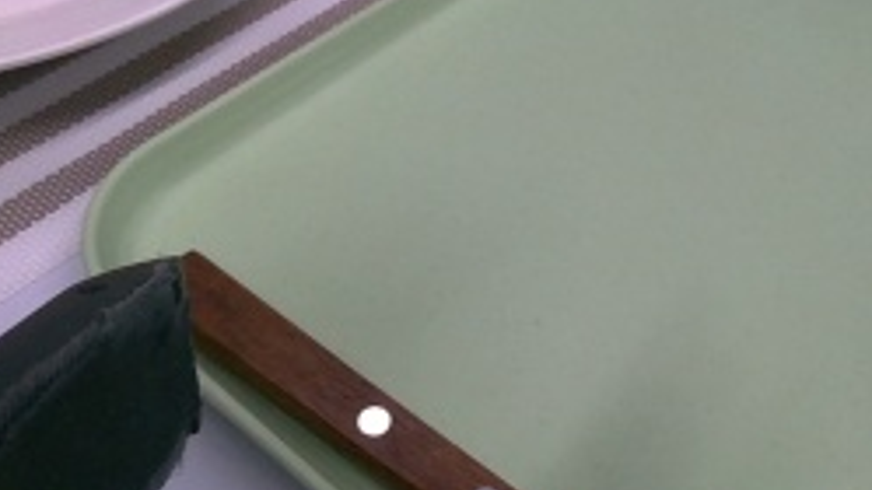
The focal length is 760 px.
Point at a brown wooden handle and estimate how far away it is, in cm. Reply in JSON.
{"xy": [253, 341], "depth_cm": 16.0}
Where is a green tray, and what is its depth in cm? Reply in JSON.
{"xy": [614, 190], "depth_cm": 21.3}
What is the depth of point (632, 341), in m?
0.184
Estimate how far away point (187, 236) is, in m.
0.187
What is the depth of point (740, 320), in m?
0.192
